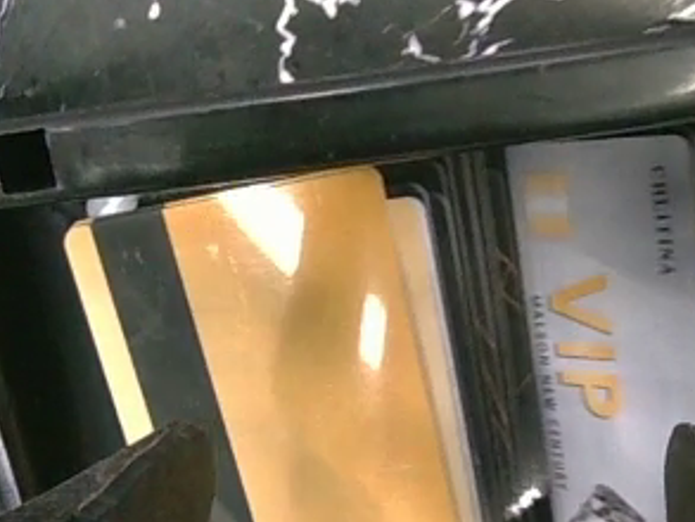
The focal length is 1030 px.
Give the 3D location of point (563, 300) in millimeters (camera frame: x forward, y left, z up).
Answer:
(195, -42, -8)

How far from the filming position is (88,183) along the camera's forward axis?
12.9 centimetres

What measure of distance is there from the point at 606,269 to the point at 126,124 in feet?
0.335

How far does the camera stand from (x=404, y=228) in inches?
6.58

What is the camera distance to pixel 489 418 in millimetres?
179

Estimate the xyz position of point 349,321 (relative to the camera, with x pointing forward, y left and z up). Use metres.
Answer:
(0.172, -0.001, -0.010)

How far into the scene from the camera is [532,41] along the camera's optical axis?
186mm

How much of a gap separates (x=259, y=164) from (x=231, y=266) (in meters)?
0.052

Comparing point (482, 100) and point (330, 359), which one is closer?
point (482, 100)

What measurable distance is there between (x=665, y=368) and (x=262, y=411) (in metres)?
0.076

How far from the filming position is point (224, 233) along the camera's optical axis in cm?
17.2

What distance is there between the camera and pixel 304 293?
17.2cm

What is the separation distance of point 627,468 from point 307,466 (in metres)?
0.062

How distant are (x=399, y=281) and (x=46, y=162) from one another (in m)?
0.060

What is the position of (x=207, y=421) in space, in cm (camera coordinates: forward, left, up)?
(18.1, 2.3, -2.8)

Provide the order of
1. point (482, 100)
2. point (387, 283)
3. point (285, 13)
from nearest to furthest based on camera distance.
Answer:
point (482, 100) < point (387, 283) < point (285, 13)

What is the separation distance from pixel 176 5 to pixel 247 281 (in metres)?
0.058

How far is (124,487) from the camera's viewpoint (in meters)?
0.117

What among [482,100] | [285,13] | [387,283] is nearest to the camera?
[482,100]

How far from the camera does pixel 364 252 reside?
0.169 m

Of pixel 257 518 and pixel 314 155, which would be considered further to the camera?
pixel 257 518

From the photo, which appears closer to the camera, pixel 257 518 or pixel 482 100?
pixel 482 100

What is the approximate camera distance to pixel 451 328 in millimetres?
172
